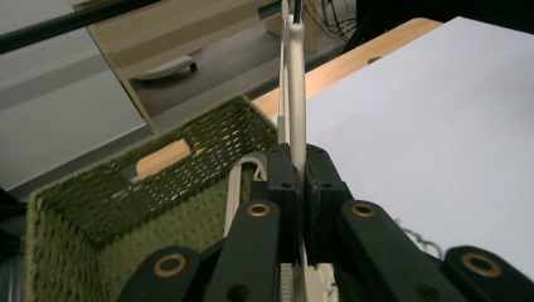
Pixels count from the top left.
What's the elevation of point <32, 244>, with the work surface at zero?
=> Around 12.4 cm.
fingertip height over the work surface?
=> Around 23.1 cm.
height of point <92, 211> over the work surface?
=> Around 6.9 cm.
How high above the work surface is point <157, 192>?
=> Around 4.4 cm.
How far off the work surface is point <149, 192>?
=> Around 5.1 cm.
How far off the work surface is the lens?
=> Around 31.8 cm.
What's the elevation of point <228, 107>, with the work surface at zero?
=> Around 11.3 cm.
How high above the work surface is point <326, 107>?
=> Around 0.0 cm.
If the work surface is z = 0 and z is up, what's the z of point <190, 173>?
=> Around 4.4 cm.
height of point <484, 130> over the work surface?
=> Around 0.0 cm.
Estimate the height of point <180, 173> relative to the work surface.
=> Around 5.4 cm.
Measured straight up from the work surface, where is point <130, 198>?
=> Around 5.7 cm.
